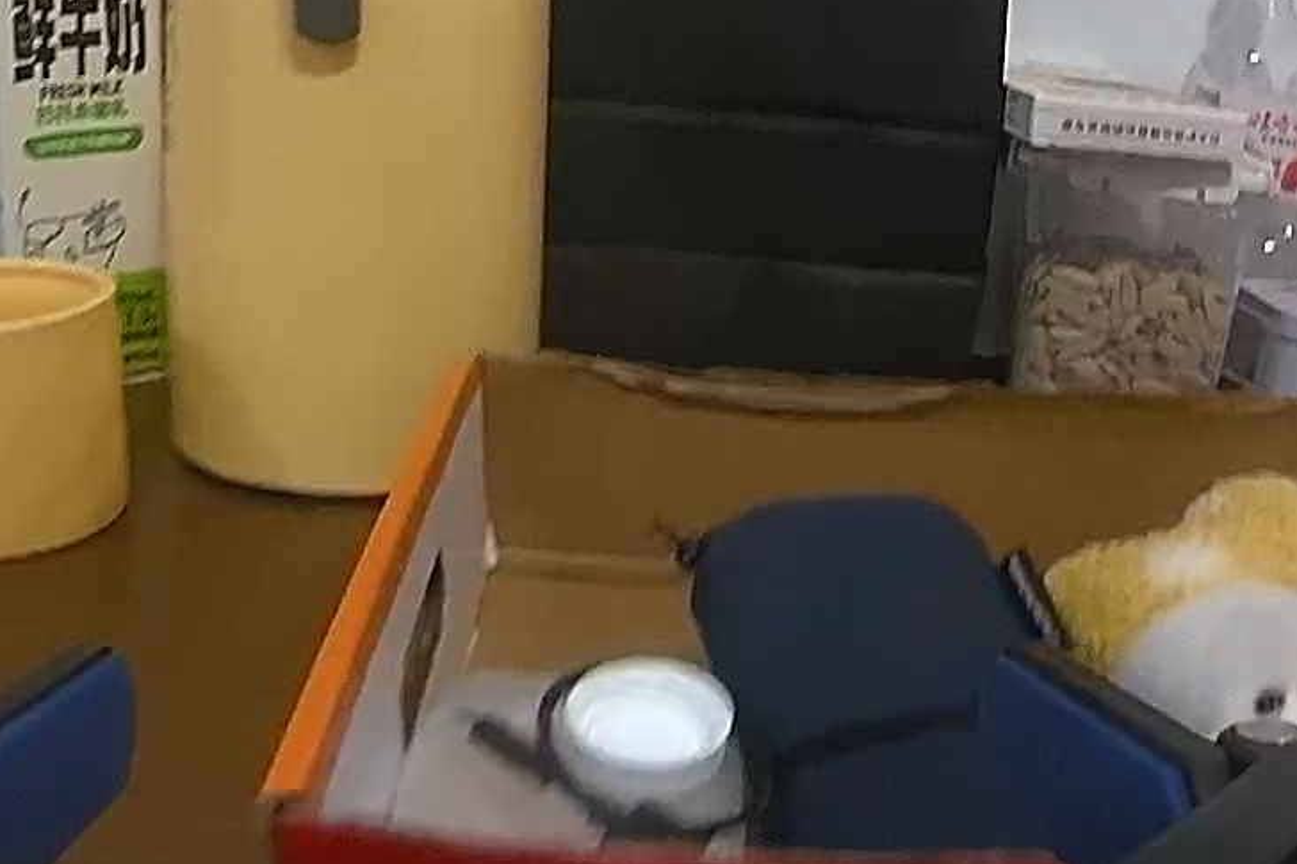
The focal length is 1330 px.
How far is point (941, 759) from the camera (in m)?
0.229
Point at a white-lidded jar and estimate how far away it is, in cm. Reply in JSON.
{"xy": [651, 724], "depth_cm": 22.9}
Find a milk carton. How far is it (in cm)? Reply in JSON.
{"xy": [72, 82], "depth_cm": 51.4}
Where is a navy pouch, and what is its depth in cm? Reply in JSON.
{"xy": [847, 617], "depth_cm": 26.0}
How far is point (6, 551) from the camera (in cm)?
39.0
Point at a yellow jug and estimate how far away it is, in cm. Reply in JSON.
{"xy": [357, 65], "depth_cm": 41.3}
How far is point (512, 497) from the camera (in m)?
0.397
